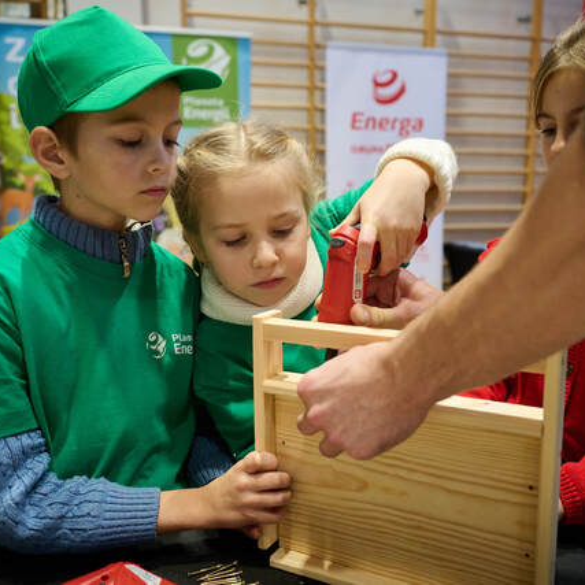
### Tell me the distance from the viewpoint to the boy wearing green cap @ [85, 324]. Use cm. Tell me briefly.
90.8 centimeters or so.

